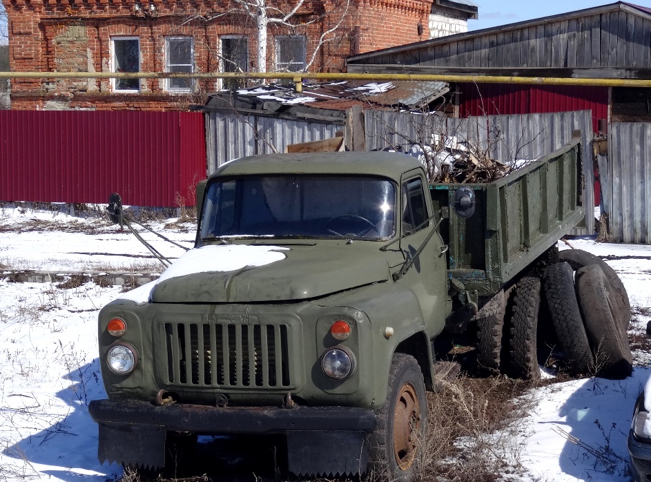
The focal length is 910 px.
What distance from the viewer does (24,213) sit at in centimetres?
1974

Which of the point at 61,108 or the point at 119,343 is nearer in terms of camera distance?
the point at 119,343

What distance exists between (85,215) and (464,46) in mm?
8796

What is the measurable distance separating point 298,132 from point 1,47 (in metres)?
56.8

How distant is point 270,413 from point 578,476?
192cm

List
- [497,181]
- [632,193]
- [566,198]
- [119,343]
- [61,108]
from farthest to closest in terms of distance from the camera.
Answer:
[61,108], [632,193], [566,198], [497,181], [119,343]

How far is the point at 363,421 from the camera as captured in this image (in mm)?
4766

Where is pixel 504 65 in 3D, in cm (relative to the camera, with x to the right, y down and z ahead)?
(370, -362, 1891)

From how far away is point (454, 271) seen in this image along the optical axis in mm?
6898

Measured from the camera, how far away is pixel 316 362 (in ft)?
16.1

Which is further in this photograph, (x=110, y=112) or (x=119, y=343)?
(x=110, y=112)

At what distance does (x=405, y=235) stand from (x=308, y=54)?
18.2 meters

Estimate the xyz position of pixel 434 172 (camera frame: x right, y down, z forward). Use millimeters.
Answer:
(950, -592, 7941)

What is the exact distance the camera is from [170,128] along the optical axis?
60.8 feet

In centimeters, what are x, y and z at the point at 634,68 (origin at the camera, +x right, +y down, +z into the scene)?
(582, -325, 1718)

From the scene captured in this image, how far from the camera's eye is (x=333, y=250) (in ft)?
18.9

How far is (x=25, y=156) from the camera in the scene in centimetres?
1972

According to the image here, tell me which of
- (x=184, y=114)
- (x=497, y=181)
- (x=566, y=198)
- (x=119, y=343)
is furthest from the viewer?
(x=184, y=114)

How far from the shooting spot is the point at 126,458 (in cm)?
516

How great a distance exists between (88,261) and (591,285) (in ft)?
27.6

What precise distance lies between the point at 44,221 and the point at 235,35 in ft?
25.6

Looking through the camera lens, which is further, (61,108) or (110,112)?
(61,108)

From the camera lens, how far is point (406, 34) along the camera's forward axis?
84.1 ft
